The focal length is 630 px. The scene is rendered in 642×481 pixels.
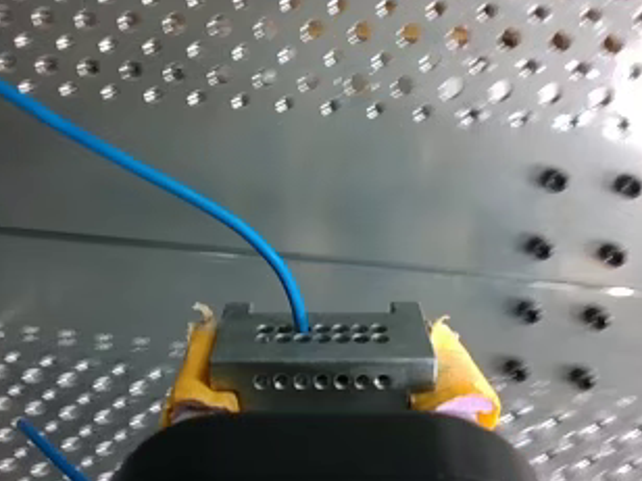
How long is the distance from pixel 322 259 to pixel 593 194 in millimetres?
122

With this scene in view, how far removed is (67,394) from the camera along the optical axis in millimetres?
335

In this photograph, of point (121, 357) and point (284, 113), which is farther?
point (121, 357)

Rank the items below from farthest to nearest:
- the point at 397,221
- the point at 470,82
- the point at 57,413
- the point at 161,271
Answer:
1. the point at 57,413
2. the point at 161,271
3. the point at 397,221
4. the point at 470,82

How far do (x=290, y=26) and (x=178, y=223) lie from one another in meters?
0.10

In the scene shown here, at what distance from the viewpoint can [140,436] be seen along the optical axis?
337 millimetres

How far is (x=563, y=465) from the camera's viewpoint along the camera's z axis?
1.021 ft

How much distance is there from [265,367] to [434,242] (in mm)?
186

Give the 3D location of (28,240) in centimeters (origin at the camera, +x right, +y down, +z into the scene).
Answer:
(-14.6, 0.0, 31.2)

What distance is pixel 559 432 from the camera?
306 mm

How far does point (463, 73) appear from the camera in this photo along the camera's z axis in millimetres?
264

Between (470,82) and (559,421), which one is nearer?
(470,82)

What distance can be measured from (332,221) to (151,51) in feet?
0.36

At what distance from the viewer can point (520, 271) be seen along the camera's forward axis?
286mm

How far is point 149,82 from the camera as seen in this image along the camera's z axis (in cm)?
28.2

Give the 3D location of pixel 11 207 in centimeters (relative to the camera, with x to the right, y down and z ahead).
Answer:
(-15.2, -1.6, 30.8)

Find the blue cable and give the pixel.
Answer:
(126, 163)

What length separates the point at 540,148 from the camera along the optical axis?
26.9 cm

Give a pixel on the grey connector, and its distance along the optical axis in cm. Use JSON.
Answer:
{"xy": [322, 359], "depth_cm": 11.2}
